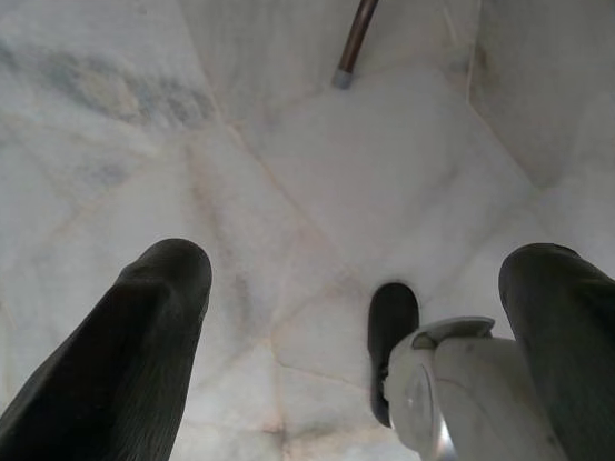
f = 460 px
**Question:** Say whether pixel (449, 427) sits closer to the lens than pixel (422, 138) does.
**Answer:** Yes.

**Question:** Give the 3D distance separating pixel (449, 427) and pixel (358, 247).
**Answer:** About 15.9 inches.

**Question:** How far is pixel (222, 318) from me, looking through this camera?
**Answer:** About 24.3 inches.

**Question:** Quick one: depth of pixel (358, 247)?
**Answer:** About 24.1 inches.

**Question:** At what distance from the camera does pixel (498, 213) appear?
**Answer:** About 23.8 inches.

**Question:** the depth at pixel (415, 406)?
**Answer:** About 11.7 inches.

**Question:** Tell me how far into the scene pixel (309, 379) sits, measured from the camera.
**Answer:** About 23.7 inches.

